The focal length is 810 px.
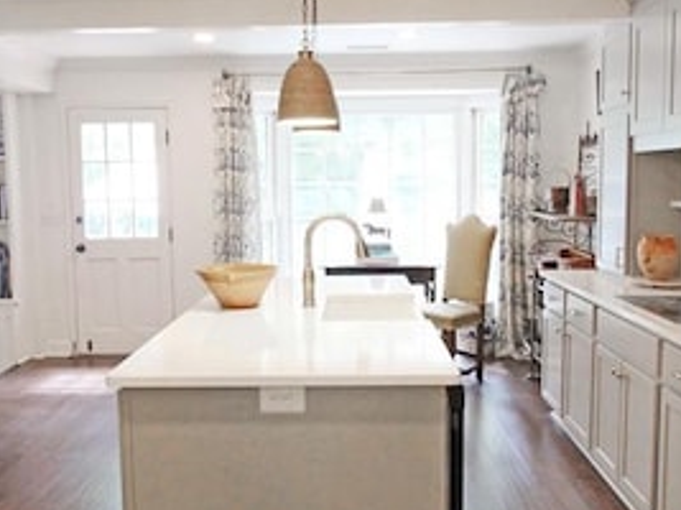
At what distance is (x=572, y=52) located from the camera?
6.10 metres

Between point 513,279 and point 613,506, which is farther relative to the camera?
point 513,279

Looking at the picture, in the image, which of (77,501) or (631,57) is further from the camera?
(631,57)

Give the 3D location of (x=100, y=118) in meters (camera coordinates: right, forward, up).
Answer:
(-1.90, 6.32, 1.08)

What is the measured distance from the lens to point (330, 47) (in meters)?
5.71

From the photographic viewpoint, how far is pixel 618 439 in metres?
3.55

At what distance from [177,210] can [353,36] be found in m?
2.06

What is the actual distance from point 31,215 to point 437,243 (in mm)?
3273

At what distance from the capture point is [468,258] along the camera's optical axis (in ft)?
18.8

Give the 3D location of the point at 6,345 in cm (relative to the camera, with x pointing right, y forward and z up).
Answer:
(-262, 619, -71)

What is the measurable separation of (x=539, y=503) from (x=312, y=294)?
1.37m

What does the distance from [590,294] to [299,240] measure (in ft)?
10.2

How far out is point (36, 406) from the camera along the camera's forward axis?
5.14 m

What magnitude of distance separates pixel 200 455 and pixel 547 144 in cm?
452

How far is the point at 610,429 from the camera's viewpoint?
3656mm

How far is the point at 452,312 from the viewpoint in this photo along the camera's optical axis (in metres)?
5.41

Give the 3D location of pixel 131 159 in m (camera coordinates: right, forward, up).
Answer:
(-1.67, 6.36, 0.76)

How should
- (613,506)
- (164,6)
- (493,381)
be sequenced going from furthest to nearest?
(493,381), (164,6), (613,506)

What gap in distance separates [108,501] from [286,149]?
360 centimetres

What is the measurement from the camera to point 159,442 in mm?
2323

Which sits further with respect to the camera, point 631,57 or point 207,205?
point 207,205

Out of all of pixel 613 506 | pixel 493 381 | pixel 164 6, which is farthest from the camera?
pixel 493 381

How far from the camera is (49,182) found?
6.35m
